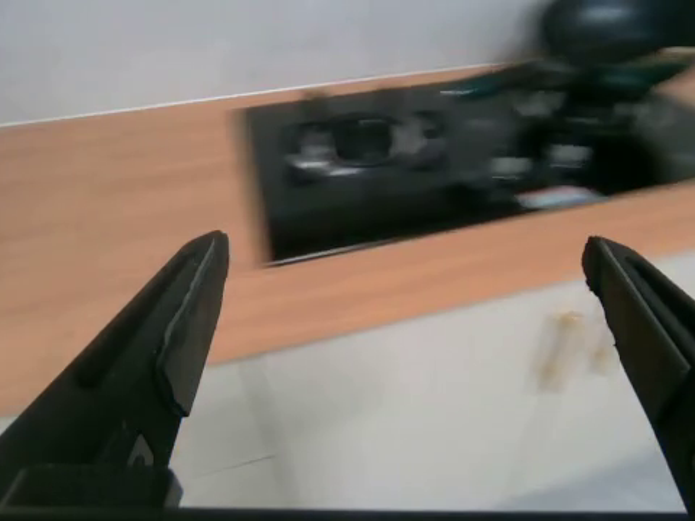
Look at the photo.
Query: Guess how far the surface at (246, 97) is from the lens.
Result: 84.9 cm.
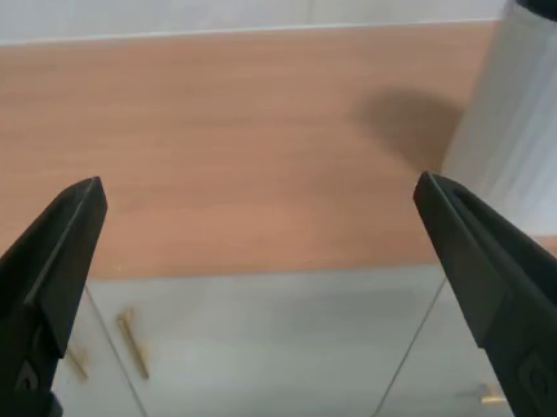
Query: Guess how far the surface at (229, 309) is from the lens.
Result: 45.1 cm.
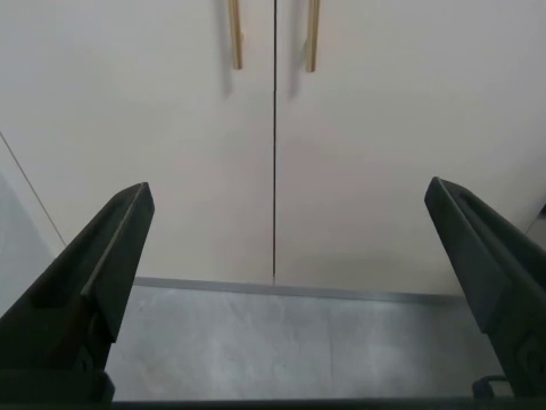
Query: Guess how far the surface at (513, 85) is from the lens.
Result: 42.5 cm.
